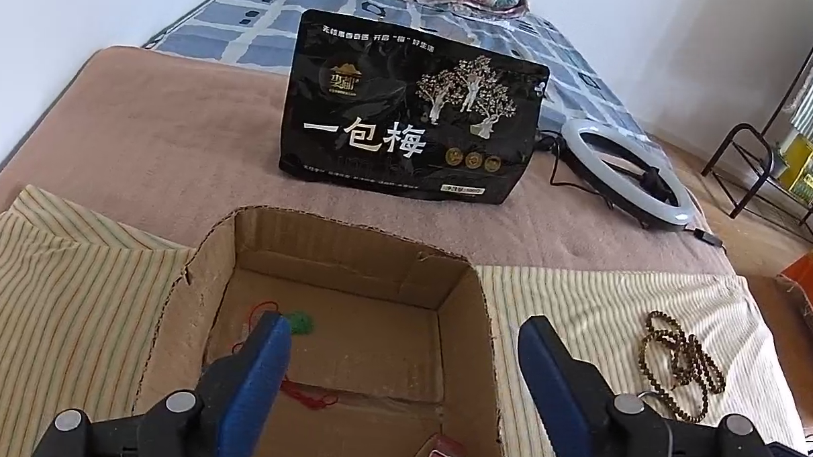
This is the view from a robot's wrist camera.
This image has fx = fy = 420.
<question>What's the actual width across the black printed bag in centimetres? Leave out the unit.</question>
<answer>15.1</answer>
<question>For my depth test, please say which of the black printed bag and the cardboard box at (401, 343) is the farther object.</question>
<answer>black printed bag</answer>
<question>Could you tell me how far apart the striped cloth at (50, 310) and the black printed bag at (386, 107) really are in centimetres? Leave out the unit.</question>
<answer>31.5</answer>
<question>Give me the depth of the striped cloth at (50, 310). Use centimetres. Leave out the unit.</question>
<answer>19.9</answer>
